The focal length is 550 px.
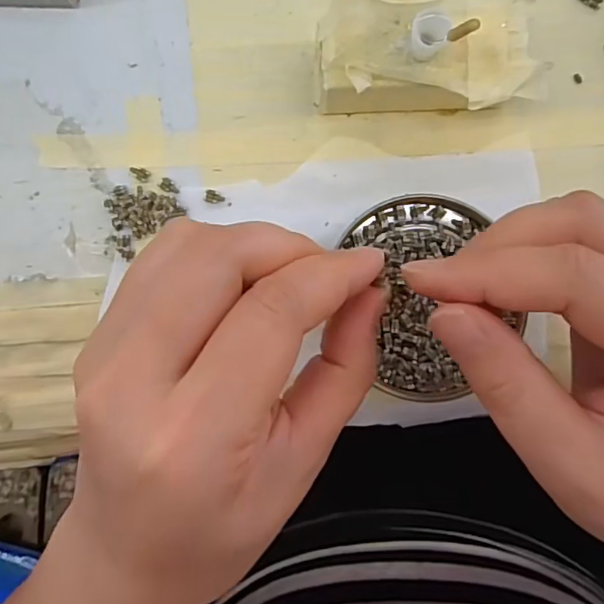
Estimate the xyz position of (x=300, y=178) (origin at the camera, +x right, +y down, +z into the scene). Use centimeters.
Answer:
(-0.1, -5.4, 22.9)

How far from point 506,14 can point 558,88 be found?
1.97 inches

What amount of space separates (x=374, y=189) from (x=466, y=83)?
0.06 metres

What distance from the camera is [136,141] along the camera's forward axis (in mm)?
230

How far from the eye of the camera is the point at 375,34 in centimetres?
19.4

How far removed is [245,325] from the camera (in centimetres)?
13.4

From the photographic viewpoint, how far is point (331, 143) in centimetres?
22.8

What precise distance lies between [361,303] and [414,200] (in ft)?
0.24

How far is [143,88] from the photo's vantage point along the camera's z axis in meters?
0.23

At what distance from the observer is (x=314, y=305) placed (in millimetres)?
142

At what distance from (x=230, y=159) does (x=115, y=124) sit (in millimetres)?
53

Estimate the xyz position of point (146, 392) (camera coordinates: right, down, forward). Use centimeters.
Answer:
(-3.6, 2.0, 13.3)

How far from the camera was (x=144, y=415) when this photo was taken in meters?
0.13

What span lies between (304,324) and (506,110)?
0.497ft

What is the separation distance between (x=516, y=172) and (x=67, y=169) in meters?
0.19

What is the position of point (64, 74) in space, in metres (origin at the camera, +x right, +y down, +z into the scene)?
(-0.106, -0.102, 0.230)

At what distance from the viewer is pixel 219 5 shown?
22.6 cm

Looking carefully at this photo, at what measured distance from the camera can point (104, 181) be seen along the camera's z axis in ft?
0.76
